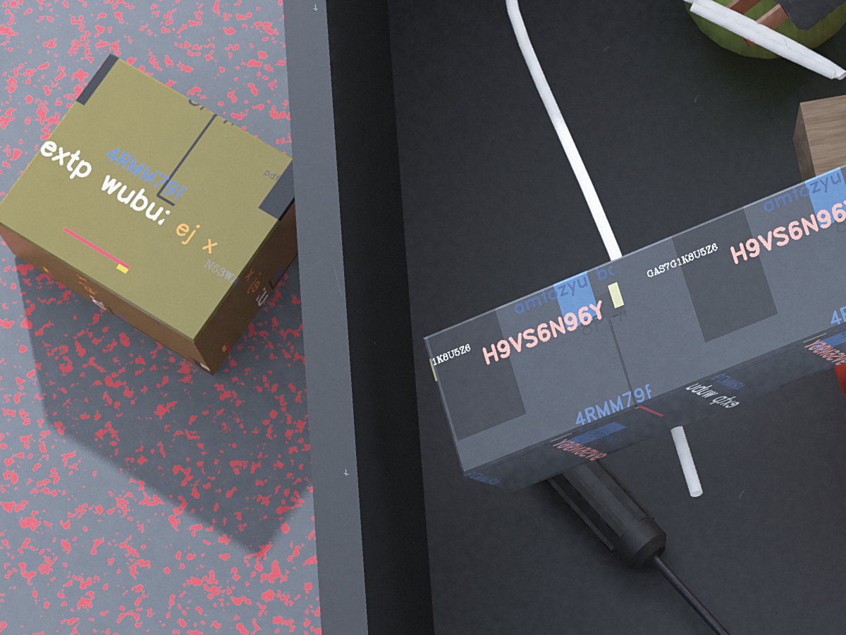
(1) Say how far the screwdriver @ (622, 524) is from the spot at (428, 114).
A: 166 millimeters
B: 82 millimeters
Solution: A: 166 millimeters
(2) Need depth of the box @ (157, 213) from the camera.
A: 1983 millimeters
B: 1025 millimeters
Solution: B: 1025 millimeters
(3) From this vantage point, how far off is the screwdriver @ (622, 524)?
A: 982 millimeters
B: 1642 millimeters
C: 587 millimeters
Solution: A: 982 millimeters
